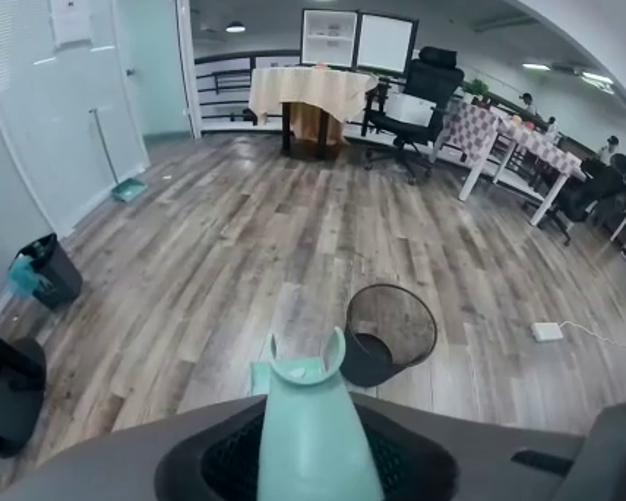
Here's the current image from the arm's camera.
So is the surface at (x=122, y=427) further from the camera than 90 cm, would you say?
No.
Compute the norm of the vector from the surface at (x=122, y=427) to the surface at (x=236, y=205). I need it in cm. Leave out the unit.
123.4
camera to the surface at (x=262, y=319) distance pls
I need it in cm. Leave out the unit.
76.6
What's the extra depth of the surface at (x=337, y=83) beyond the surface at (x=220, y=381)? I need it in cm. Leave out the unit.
79.4
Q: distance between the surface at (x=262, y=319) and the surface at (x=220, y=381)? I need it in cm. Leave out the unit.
26.8
